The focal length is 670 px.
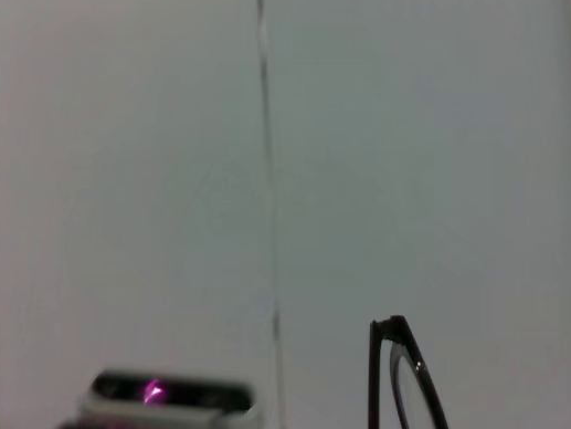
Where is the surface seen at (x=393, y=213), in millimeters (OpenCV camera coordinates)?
(93, 0, 571)

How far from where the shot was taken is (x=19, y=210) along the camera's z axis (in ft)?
1.928

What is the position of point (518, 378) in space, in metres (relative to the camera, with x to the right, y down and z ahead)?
(0.194, 0.136, 0.559)

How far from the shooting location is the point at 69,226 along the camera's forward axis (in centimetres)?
58.5

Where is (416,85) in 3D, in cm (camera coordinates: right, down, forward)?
(11.4, -11.2, 57.7)

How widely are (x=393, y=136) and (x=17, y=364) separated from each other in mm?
375

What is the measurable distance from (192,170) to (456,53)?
0.251 metres

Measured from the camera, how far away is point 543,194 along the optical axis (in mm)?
567

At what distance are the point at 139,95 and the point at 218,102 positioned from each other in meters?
0.069

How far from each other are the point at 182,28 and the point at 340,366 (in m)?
0.324

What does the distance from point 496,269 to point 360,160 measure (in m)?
0.147

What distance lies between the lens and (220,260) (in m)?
0.575

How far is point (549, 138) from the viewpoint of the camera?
1.868 ft

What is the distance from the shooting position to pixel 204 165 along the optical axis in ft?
1.909

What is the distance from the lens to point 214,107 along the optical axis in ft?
1.919

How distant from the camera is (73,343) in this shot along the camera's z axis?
578 millimetres

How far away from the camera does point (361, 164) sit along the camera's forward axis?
57.5 cm

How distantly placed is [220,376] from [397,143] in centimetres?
24.9
